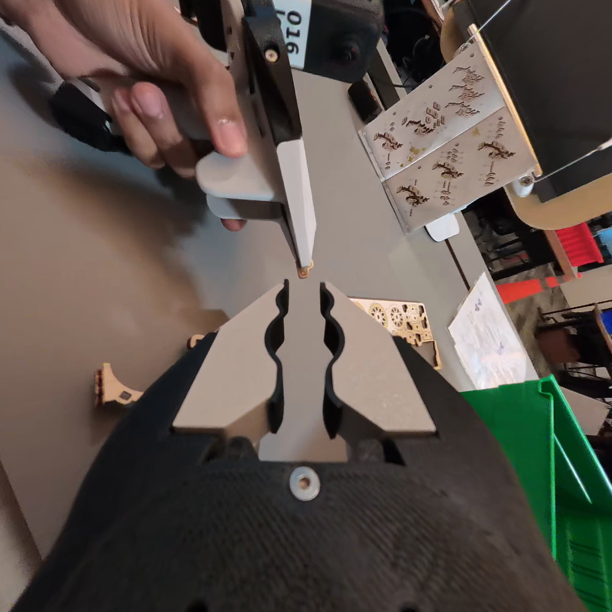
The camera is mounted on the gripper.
Is point column 436, row 535 nearer the camera than point column 327, row 152 is?

yes

Checking: how far is point column 78, row 223 from my camera right now, in cm? No need to be exact. Just the number.

15

Between point column 128, row 68 and point column 89, row 504, what's closest to the camera?

point column 89, row 504

What is the distance between the camera and point column 271, row 517, in cm? No need to be exact. Just the number.

5

Determine the distance from point column 108, row 28 to point column 78, row 223. In cm, please. No need to be exact. Just the number.

9

How far is point column 108, row 28 from where the picture was taken, in cm? No need to be exact. Just the number.

12

Could you tell me how far apart point column 128, row 68 and point column 436, row 535 really are, in cm? No need to be exact. Just the number.

22

